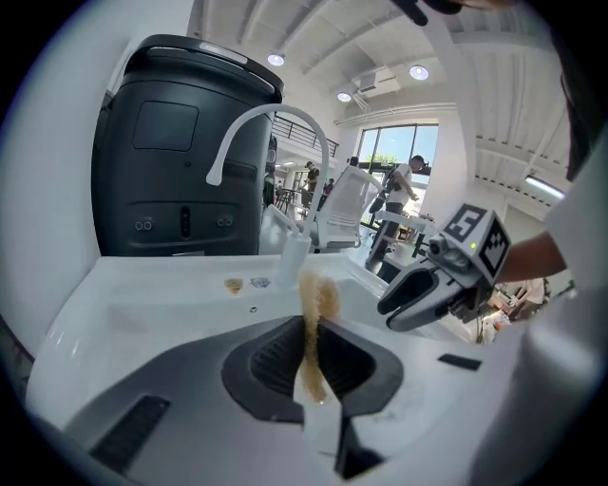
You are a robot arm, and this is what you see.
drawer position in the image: no drawer visible
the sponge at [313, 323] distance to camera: 3.7 inches
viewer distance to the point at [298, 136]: 209.0 inches
